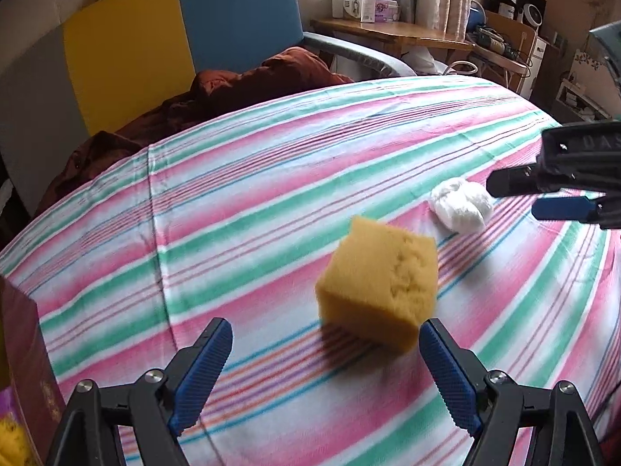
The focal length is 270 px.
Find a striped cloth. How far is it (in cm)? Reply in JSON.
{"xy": [227, 218], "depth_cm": 20.6}
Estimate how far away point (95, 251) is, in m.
0.184
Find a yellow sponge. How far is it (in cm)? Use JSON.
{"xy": [375, 288], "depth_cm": 13.1}
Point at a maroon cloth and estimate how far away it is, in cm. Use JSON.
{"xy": [215, 94], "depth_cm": 44.8}
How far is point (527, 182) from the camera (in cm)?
11.7
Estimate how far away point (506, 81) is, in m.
1.291
